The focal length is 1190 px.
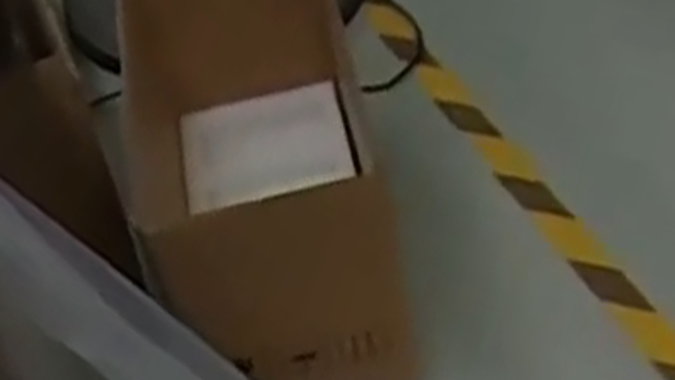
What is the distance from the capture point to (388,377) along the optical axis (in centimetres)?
105.3

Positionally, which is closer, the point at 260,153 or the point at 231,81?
the point at 260,153

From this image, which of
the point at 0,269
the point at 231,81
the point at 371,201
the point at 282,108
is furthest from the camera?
the point at 231,81

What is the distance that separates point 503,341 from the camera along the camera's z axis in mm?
1207

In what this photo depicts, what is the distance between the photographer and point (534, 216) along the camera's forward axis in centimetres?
120.5

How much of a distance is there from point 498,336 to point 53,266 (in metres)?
0.829

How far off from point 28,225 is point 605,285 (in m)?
0.826

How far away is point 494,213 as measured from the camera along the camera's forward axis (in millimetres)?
1176

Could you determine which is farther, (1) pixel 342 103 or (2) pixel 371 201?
(1) pixel 342 103

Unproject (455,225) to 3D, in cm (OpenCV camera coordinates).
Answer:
(11.5, 3.4, 116.1)

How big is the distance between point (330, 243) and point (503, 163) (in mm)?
333

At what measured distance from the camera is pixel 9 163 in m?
1.087

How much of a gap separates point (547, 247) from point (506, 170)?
129 millimetres

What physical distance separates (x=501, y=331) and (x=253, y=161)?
0.309 m

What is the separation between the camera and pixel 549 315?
1170 mm

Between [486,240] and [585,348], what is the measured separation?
0.141 metres

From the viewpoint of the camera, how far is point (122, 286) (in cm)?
47.0

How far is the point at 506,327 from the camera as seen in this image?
47.09 inches

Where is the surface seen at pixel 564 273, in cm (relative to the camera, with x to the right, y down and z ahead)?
(22.1, 8.1, 115.5)

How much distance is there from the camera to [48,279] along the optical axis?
0.433m

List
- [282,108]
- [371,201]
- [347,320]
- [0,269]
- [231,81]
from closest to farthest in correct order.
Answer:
1. [0,269]
2. [371,201]
3. [347,320]
4. [282,108]
5. [231,81]

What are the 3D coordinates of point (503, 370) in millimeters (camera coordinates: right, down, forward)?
(171, 186, 1226)
